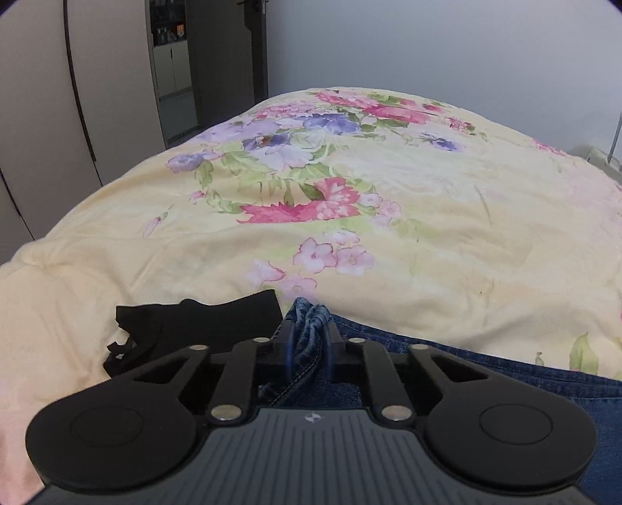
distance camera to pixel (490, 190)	32.3 centimeters
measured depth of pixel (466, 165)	37.1 centimeters
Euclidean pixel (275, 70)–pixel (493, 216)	208.6 centimeters
